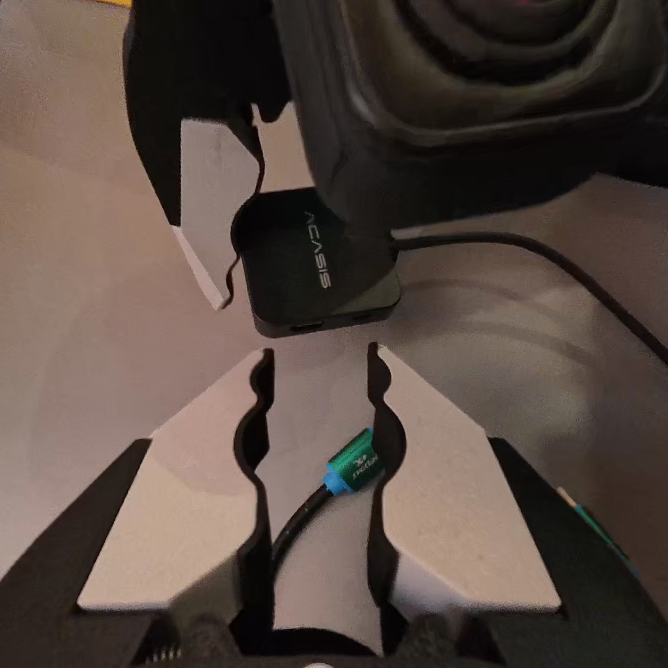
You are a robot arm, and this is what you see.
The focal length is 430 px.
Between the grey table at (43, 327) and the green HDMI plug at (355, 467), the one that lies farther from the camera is the grey table.
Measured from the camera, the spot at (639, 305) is 22 cm away.
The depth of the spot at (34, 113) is 32 cm.
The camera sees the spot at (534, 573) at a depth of 6 cm.
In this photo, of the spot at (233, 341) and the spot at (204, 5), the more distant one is the spot at (233, 341).
